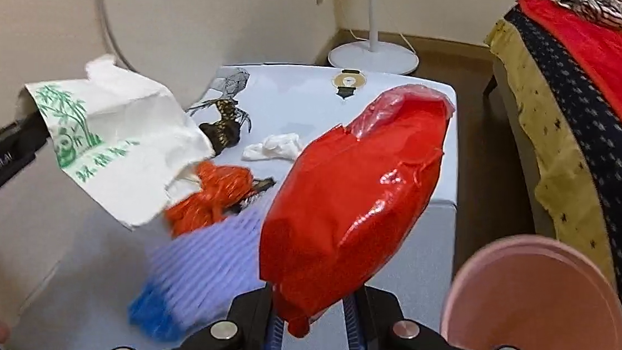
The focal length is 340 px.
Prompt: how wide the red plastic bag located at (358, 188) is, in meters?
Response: That'd be about 0.03 m.

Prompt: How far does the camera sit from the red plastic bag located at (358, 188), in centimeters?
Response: Approximately 7 cm.

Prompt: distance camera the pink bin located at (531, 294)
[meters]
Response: Maybe 0.38 m.

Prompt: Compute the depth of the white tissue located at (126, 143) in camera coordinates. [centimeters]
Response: The white tissue located at (126, 143) sits about 17 cm away.

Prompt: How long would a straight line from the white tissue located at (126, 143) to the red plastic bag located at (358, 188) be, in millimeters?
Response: Estimated: 149 mm.

